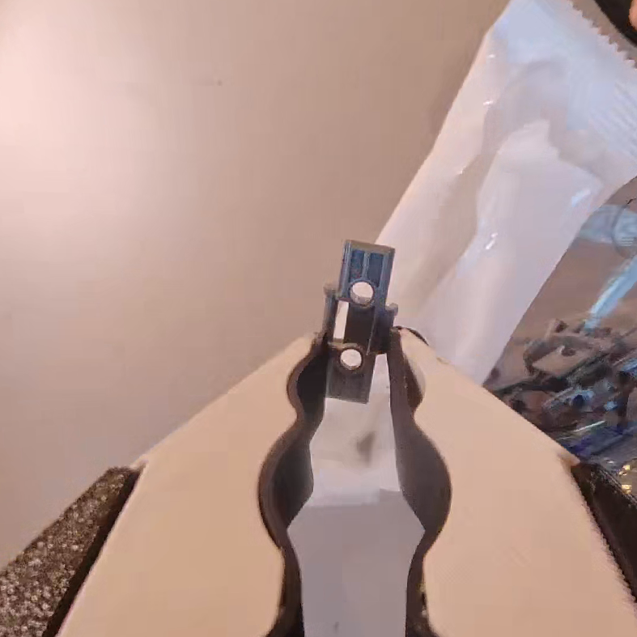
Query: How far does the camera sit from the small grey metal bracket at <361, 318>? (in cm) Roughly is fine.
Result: about 15 cm
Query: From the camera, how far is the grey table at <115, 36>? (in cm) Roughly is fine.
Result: about 36 cm
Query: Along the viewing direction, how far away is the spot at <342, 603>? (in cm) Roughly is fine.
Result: about 27 cm
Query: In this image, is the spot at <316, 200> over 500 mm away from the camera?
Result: no
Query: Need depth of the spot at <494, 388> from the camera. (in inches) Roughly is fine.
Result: about 7 in
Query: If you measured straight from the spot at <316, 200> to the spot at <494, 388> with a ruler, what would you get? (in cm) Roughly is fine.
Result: about 17 cm
